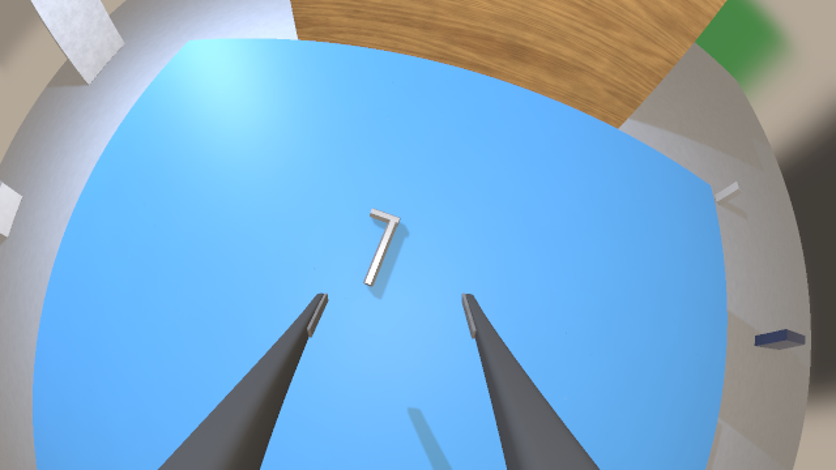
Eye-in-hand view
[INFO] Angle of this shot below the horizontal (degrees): 69 degrees
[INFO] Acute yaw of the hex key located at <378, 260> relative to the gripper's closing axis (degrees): 70 degrees
